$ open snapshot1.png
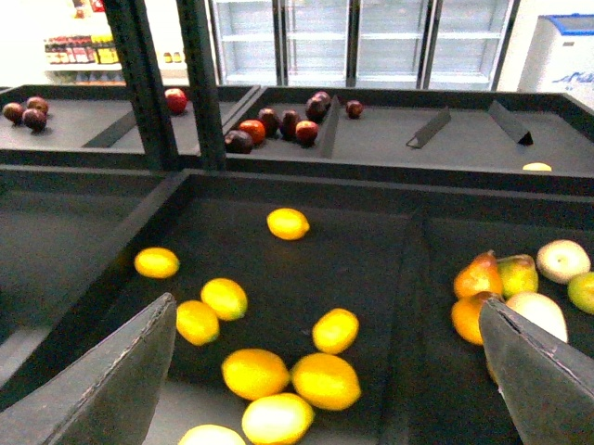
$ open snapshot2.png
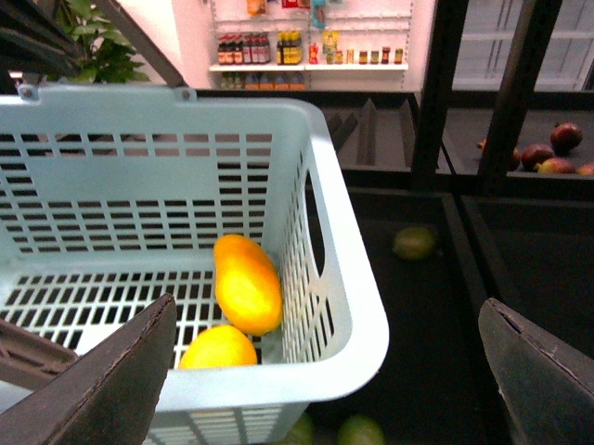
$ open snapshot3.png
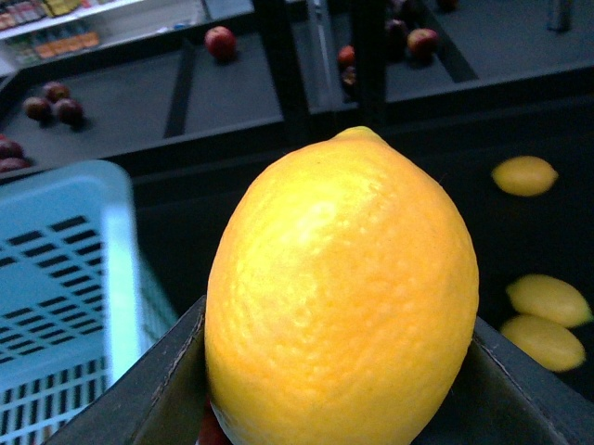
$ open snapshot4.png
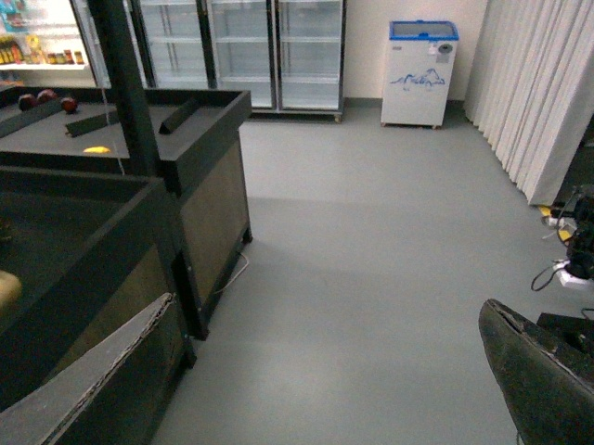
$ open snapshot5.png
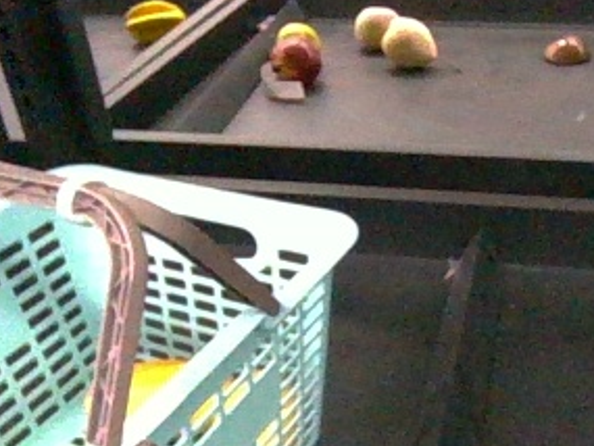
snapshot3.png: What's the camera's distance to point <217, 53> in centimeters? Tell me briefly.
121.6 cm.
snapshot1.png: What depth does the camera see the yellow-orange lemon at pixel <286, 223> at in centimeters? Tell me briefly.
Estimated at 79.1 cm.
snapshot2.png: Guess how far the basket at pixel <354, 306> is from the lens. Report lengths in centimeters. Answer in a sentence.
That's 18.0 cm.
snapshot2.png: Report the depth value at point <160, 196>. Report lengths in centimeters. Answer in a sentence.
Its depth is about 39.1 cm.
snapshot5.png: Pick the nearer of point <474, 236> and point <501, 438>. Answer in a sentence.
It looks like point <501, 438> is nearer.
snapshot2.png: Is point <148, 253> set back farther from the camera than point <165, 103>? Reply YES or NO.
YES.
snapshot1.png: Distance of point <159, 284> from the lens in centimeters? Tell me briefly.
Estimated at 70.1 cm.
